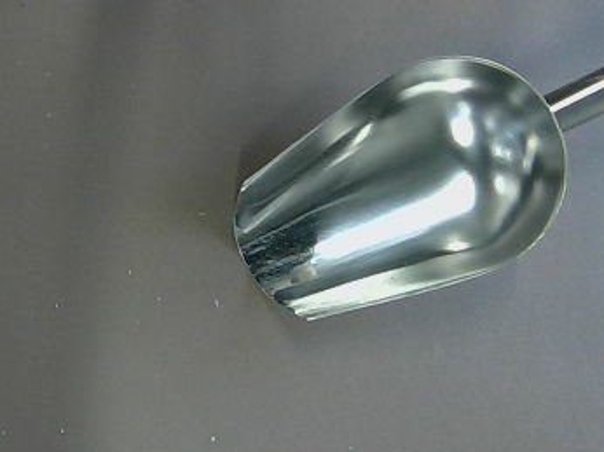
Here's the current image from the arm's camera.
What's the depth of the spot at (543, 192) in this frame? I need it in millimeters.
371 mm.
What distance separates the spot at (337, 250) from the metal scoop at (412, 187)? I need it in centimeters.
4.4 cm.
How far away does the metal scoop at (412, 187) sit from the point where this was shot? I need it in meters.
0.372 m.
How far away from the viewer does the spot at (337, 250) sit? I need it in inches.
14.7 in.
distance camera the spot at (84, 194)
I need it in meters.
0.372 m.
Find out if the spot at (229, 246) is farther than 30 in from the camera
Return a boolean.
False
